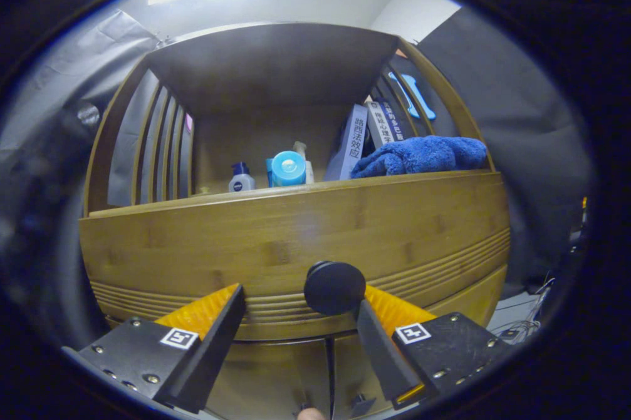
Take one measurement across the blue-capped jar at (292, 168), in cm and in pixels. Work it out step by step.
Real size ≈ 3.0 cm
Endpoints: (271, 168), (305, 168)
Apparent size = 305 - 271 = 34 px
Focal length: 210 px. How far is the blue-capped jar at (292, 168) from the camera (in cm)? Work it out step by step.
Depth = focal length · real size / apparent size = 210 · 3.0 / 34 = 18.5 cm
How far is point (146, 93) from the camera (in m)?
0.531
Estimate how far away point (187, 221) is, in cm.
15.0
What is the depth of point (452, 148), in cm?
18.2
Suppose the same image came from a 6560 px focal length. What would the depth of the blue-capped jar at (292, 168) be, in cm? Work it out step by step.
Depth = focal length · real size / apparent size = 6560 · 3.0 / 34 = 578.8 cm
